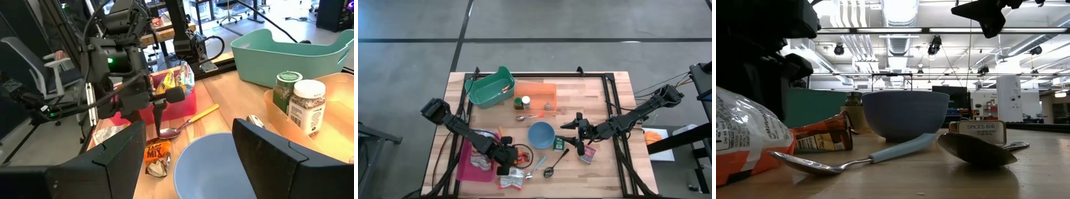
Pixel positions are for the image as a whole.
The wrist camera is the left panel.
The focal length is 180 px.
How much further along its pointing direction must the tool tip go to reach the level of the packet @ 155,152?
Ignoring sideways offset, the packet @ 155,152 is ahead of the fingertips along the gripper's pointing direction by 0.22 m.
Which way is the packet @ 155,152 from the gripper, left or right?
To center on the packet @ 155,152, the arm must translate left.
